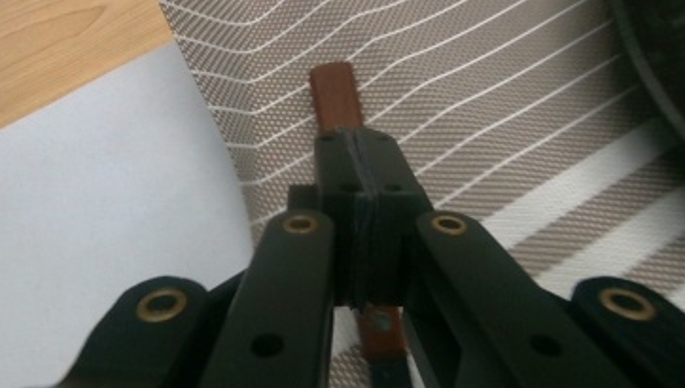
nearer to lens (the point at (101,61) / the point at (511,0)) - The point at (511,0).
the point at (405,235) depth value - 0.086 meters.
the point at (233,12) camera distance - 0.159 meters.
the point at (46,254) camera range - 0.135 meters.
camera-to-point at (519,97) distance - 0.144 meters.
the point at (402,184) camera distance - 0.089 meters.
